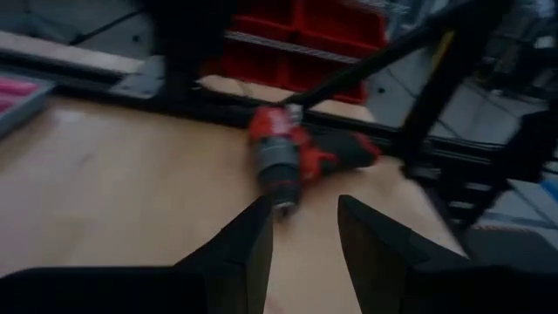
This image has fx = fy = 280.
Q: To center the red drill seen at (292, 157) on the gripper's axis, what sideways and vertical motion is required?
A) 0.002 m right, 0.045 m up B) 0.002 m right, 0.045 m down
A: B
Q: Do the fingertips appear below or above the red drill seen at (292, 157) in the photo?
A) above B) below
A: B
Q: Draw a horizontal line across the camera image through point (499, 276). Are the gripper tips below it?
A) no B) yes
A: A
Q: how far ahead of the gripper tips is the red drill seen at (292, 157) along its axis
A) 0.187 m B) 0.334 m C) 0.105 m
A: A
